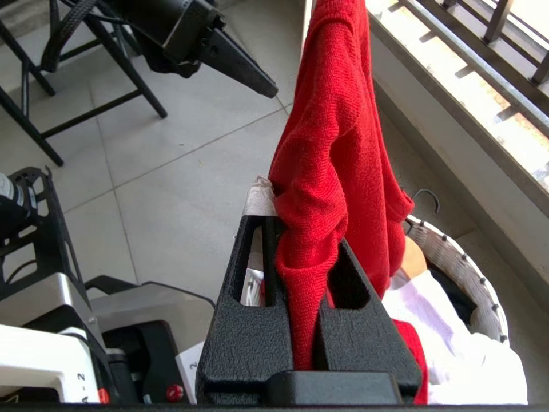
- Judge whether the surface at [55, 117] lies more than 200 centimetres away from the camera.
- No
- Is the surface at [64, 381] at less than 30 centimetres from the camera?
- No
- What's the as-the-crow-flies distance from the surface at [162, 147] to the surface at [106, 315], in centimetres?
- Roughly 65.5 centimetres in a straight line.
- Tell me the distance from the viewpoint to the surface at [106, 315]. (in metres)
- Its depth is about 0.701 metres.
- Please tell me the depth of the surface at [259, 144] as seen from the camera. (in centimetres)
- I'd estimate 114.6 centimetres.
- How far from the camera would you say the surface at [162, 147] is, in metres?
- About 1.213 metres.
